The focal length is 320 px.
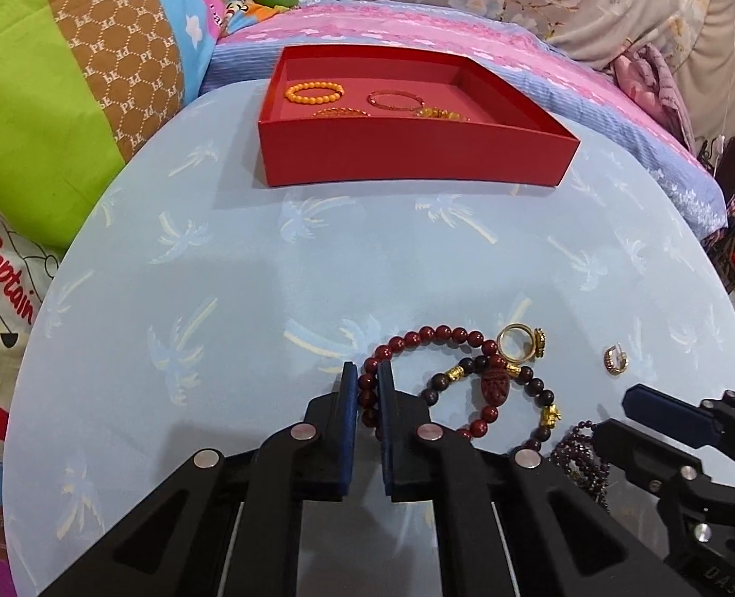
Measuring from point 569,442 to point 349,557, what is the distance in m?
0.107

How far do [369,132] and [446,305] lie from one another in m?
0.111

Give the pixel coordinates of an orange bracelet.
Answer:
[313,93]

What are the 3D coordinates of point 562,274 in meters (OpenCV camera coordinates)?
(0.124, -0.015, 0.175)

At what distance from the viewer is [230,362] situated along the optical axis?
0.130 m

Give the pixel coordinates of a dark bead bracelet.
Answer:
(539,389)

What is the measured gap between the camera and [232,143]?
0.743ft

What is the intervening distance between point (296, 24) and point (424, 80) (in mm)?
334

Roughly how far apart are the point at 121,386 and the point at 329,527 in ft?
0.375

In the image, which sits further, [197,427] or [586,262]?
[586,262]

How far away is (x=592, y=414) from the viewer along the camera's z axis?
0.126 meters

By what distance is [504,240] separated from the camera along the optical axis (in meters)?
0.185

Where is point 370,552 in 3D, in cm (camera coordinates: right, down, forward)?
(0.1, 9.8, 9.2)

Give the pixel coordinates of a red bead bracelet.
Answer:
(431,339)

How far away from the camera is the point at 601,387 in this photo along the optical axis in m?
0.134

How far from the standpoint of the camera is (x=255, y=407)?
121 mm

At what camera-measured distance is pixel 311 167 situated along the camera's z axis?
0.188 metres

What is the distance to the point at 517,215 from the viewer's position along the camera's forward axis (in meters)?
0.200

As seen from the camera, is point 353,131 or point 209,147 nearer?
point 353,131

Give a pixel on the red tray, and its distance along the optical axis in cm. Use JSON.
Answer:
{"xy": [418, 155], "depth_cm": 19.1}
